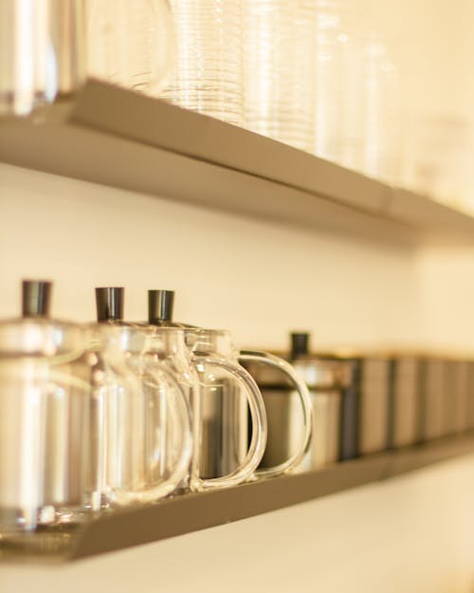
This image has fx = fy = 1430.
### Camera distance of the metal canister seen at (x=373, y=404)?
169.5 centimetres

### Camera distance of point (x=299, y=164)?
139.9 centimetres

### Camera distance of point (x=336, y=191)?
148.5 centimetres

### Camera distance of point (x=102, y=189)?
145.8 centimetres

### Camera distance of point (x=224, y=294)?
166.3 centimetres

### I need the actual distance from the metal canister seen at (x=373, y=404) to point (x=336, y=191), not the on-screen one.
32.3 centimetres

